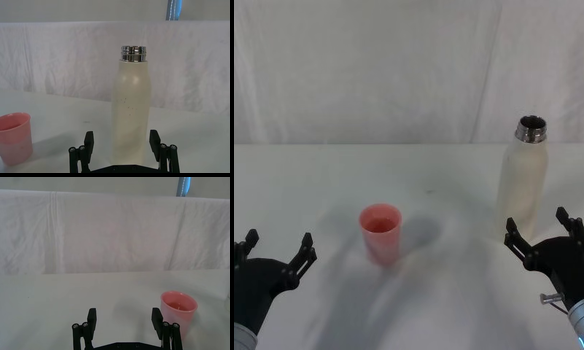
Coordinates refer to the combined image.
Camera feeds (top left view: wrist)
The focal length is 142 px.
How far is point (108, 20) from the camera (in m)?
0.775
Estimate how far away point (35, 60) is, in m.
0.681
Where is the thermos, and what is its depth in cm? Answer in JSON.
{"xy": [132, 112], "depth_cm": 23.5}
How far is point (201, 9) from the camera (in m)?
0.647
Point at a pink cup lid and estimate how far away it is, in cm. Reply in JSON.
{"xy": [14, 137], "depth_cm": 25.3}
